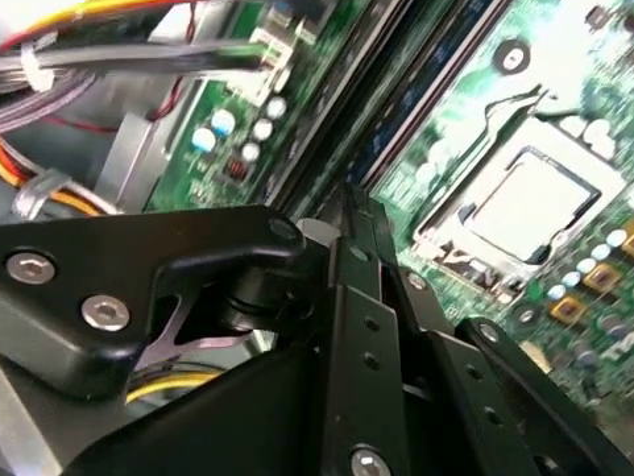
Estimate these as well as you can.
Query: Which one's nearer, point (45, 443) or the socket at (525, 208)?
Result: Point (45, 443).
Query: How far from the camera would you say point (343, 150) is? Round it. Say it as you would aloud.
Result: Seven inches.
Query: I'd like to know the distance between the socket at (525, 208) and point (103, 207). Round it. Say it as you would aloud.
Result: Six inches.
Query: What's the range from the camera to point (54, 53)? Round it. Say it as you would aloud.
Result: Five inches.
